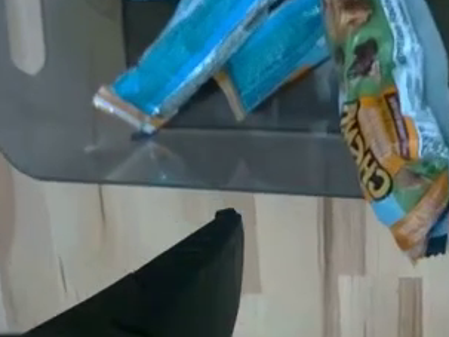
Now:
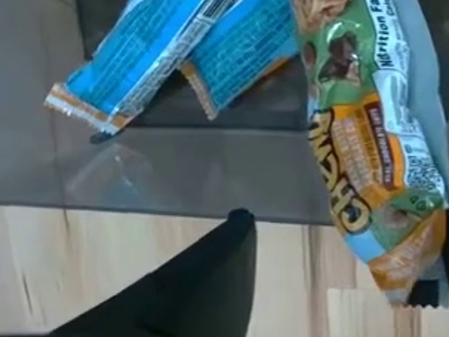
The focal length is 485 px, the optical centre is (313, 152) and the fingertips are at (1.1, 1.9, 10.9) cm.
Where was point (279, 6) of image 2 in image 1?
[304, 21]
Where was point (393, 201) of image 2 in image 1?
[408, 166]
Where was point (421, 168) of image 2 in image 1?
[433, 144]
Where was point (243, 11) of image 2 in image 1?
[274, 24]
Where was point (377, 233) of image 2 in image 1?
[397, 196]
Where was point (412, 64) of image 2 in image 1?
[425, 63]
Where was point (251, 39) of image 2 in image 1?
[279, 49]
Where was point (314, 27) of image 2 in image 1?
[343, 35]
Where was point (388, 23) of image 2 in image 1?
[404, 30]
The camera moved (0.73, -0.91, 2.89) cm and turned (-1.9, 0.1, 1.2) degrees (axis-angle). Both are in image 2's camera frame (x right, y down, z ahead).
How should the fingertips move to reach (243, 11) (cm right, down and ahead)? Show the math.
Same point in image 1: (274, 24)
Lens distortion: small
Corrected for the turn = (274, 24) rotated by (1.9, -0.1, -1.2) degrees = (270, 7)
Shift in x = 270 - 243 = 27 px
Pixels from centre = 270 - 313 = -43 px
Depth = (focal length · move right - pixels from centre · move ahead) / shift = (485 · 0.73 - (-43) · 2.89) / 27 = (354.05 - (-124.27)) / 27 = 478.32 / 27 = 17.7 cm
Right of the camera = (x - centre x) · depth / focal length = (243 - 313) · 17.7 / 485 = -2.6 cm
Down from the camera = (y - centre y) · depth / focal length = (11 - 152) · 17.7 / 485 = -5.1 cm
Offset = (right, down, depth) - fingertips = (-2.6, -5.1, 17.7) - (1.1, 1.9, 10.9) = (-3.7, -7.0, 6.8) cm
Between the fingers? no
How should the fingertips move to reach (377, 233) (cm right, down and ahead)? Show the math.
Same point in image 1: (397, 196)
Lens distortion: small
Corrected for the turn = (397, 196) rotated by (1.9, -0.1, -1.2) degrees = (397, 178)
Shift in y = 178 - 233 = -55 px
Pixels from centre = 178 - 152 = 26 px
Depth = (focal length · move down - pixels from centre · move ahead) / shift = (485 · (-0.91) - 26 · 2.89) / (-55) = (-441.35 - 75.14) / (-55) = -516.49 / (-55) = 9.4 cm
Right of the camera = (x - centre x) · depth / focal length = (377 - 313) · 9.4 / 485 = 1.2 cm
Down from the camera = (y - centre y) · depth / focal length = (233 - 152) · 9.4 / 485 = 1.6 cm
Offset = (right, down, depth) - fingertips = (1.2, 1.6, 9.4) - (1.1, 1.9, 10.9) = (0.1, -0.3, -1.5) cm
Between the fingers? yes
